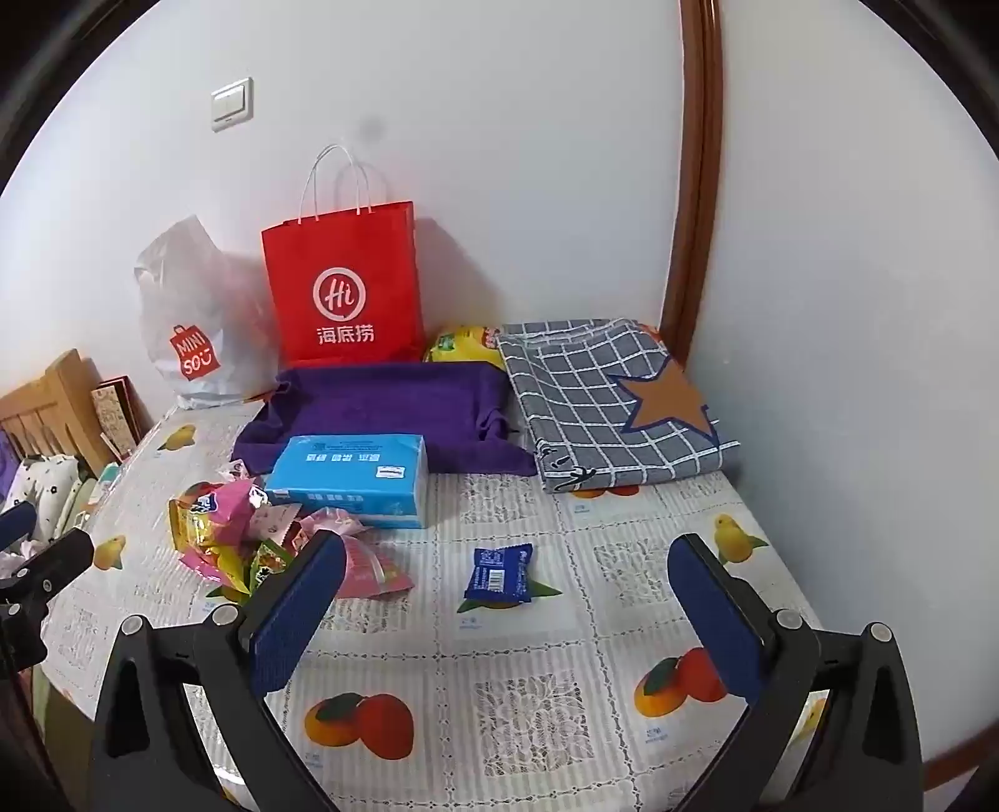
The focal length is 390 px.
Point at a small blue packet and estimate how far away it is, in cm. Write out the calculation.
Location: (501, 571)
Endpoints: (472, 571), (526, 573)
Size in the image = √((526 − 472)² + (573 − 571)²) = 54 px
Actual size ≈ 4.4 cm
Depth = focal length × actual size / size in the image = 390 × 4.4 / 54 = 31.8 cm
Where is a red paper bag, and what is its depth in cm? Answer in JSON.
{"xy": [341, 272], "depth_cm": 47.6}
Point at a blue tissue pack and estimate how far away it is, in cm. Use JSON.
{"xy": [366, 475], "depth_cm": 33.1}
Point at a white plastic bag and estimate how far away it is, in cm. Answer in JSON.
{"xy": [210, 336], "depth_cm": 45.1}
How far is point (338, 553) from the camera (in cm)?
9.6
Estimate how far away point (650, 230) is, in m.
0.591
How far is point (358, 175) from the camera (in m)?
0.483
